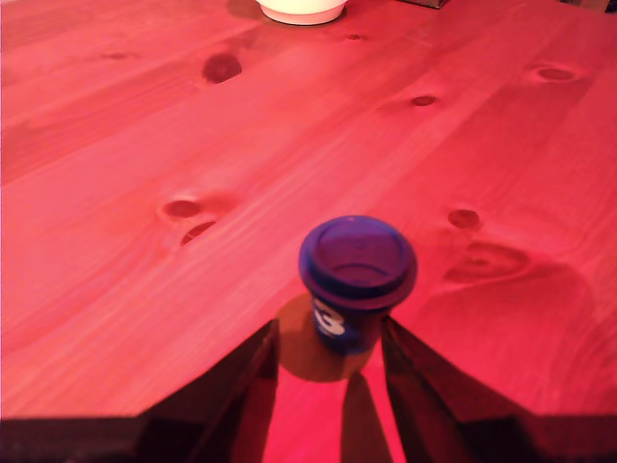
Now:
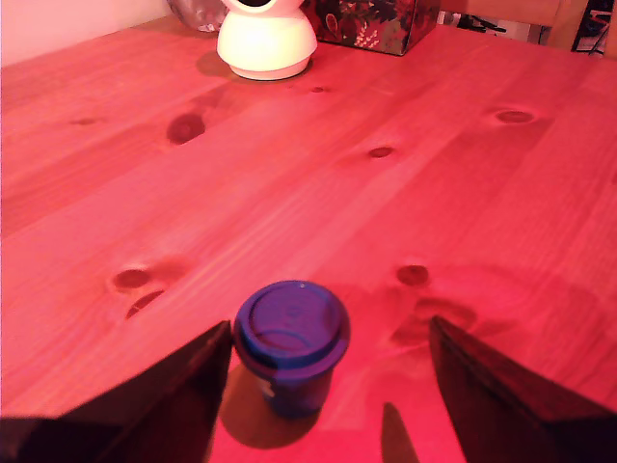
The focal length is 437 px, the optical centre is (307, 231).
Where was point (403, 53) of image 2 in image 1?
[439, 6]
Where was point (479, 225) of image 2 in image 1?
[527, 175]
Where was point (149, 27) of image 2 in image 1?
out of view
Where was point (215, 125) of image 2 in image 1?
[252, 66]
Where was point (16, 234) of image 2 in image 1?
[59, 161]
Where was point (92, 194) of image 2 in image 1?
[132, 126]
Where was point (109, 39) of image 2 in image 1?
out of view
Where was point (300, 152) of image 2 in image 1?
[341, 97]
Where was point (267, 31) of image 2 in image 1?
out of view
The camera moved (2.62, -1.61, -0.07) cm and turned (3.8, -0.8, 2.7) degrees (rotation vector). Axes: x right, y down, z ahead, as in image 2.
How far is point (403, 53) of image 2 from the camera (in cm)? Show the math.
Same point in image 1: (439, 6)
Lens distortion: small
Without the rotation = (439, 6) rotated by (-3.8, 0.8, -2.7) degrees = (432, 35)
Shift in x = 432 - 403 = 29 px
Pixels from centre = 432 - 307 = 125 px
Depth = (focal length * move right - pixels from centre * move ahead) / shift = (437 * 2.62 - 125 * (-0.07)) / 29 = (1144.94 - (-8.75)) / 29 = 1153.69 / 29 = 39.8 cm
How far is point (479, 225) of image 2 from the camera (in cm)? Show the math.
Same point in image 1: (527, 175)
Lens distortion: small
Without the rotation = (527, 175) rotated by (-3.8, 0.8, -2.7) degrees = (531, 194)
Shift in x = 531 - 479 = 52 px
Pixels from centre = 531 - 307 = 224 px
Depth = (focal length * move right - pixels from centre * move ahead) / shift = (437 * 2.62 - 224 * (-0.07)) / 52 = (1144.94 - (-15.68)) / 52 = 1160.62 / 52 = 22.3 cm
